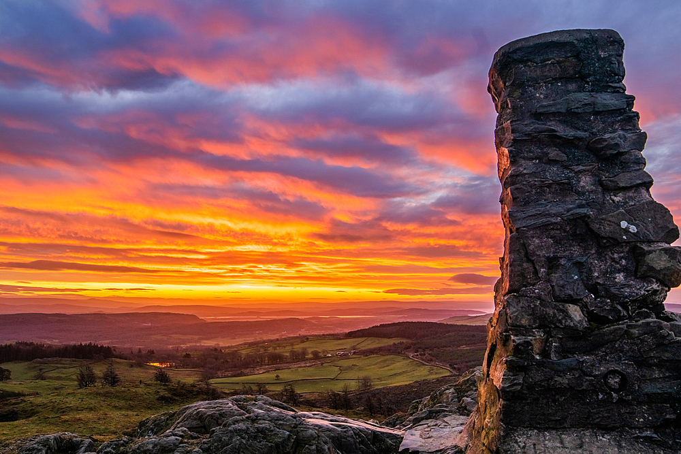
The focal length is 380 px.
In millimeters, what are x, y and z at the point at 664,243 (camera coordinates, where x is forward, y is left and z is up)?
(13852, -11809, -595)

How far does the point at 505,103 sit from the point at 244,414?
61.3 feet

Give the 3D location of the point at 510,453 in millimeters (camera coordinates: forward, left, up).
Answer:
(12984, -5796, -7736)

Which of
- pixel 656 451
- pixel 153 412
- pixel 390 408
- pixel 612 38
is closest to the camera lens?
pixel 656 451

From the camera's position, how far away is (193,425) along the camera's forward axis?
19.0 metres

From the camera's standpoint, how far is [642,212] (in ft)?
46.0

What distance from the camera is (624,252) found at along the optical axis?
1388 centimetres

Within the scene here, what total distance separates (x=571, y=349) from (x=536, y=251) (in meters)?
3.61

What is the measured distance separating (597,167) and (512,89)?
4.51m

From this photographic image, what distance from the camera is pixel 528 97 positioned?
50.6 feet

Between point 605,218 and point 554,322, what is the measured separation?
169 inches

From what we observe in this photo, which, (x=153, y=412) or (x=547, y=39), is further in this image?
(x=153, y=412)

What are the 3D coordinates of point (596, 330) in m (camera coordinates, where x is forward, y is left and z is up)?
(13.48, -9.08, -3.67)

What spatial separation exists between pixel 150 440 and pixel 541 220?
19169 mm

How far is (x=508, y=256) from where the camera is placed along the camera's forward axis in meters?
14.6

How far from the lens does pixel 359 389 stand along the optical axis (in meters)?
78.9

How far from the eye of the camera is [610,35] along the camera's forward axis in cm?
1494

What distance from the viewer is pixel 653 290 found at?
13508 mm

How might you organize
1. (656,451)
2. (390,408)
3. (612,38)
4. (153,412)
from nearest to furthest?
1. (656,451)
2. (612,38)
3. (153,412)
4. (390,408)

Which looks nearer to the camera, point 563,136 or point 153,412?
point 563,136

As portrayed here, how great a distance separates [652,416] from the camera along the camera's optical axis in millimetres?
12852

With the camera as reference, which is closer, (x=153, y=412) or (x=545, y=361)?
(x=545, y=361)

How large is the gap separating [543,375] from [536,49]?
1245 cm
